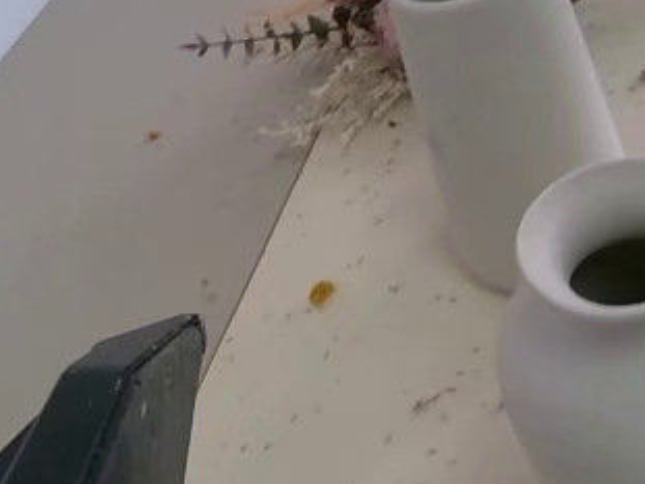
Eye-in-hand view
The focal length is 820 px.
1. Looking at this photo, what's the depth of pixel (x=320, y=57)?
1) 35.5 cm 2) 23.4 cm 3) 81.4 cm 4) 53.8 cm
4
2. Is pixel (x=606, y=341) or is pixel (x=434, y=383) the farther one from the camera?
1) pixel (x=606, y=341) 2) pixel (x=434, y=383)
2
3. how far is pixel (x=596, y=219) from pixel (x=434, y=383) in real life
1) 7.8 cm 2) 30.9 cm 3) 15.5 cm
3
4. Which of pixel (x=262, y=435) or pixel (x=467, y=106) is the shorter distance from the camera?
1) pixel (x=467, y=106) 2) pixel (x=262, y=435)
1
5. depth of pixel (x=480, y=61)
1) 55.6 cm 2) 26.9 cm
2
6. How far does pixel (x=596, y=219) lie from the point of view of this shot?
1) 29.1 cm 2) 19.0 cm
2
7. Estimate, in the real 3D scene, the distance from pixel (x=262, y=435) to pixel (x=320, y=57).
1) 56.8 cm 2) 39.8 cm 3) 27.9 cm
3
